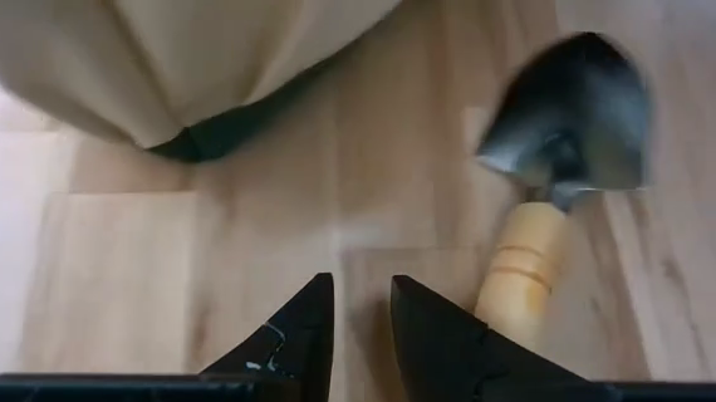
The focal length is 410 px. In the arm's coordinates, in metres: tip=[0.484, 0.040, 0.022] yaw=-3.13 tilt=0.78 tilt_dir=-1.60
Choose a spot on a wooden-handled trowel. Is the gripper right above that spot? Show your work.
Wooden-handled trowel: pixel (552, 176)
Going straight down, the gripper lands at: (361, 308)
Gap right in the picture ≈ 0.060 m
Gap up in the picture ≈ 0.039 m
Picture right, in the arm's axes = (cos(yaw), sin(yaw)) = (cos(-3.13), sin(-3.13)) = (-1.000, -0.012)
Picture up, in the arm's axes = (-sin(yaw), cos(yaw)) = (0.012, -1.000)
Move = gap right × picture right + gap up × picture up = 0.060 × (-1.000, -0.012) + 0.039 × (0.012, -1.000) = (-0.060, -0.040) m
New position = tip + move = (0.484, 0.040) + (-0.060, -0.040) = (0.424, 0.000) m
Distance to move = √((-0.060)² + (-0.040)²) = 0.072 m
Lined up (within 0.02 m)? 0.072 ≥ 0.02, so no
